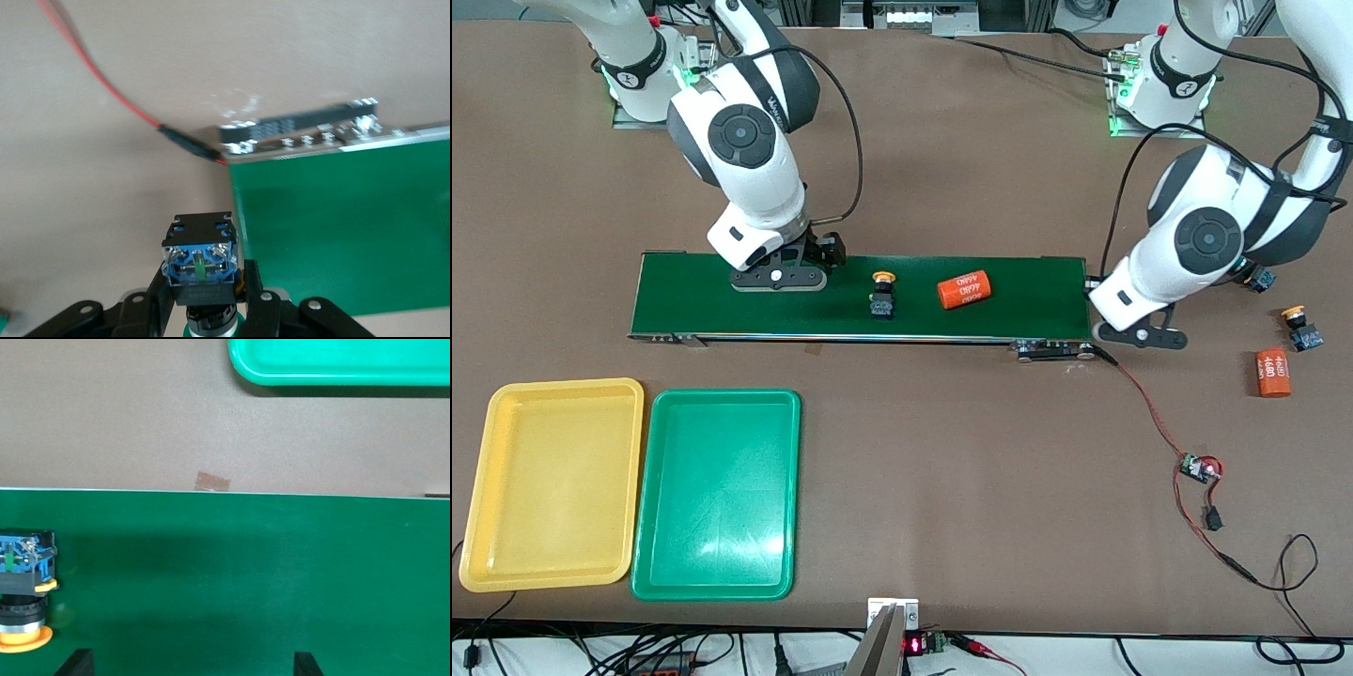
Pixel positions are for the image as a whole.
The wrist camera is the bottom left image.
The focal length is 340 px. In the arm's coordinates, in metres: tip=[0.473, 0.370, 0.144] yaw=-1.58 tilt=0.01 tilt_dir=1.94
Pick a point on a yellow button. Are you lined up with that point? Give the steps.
Yellow button: pixel (18, 588)
Going straight down, the gripper lands at: (204, 606)
Gap right in the picture ≈ -0.119 m
Gap up in the picture ≈ 0.020 m
Picture right, in the arm's axes = (cos(yaw), sin(yaw)) = (cos(-1.58), sin(-1.58)) = (-0.009, -1.000)
Picture up, in the arm's axes = (-sin(yaw), cos(yaw)) = (1.000, -0.009)
Move = gap right × picture right + gap up × picture up = -0.119 × (-0.009, -1.000) + 0.020 × (1.000, -0.009) = (0.021, 0.119) m
Target = tip + move = (0.473, 0.370) + (0.021, 0.119) = (0.494, 0.489) m
Length of the move = √(0.021² + 0.119²) = 0.121 m
Lined up (within 0.02 m)? 0.121 ≥ 0.02, so no
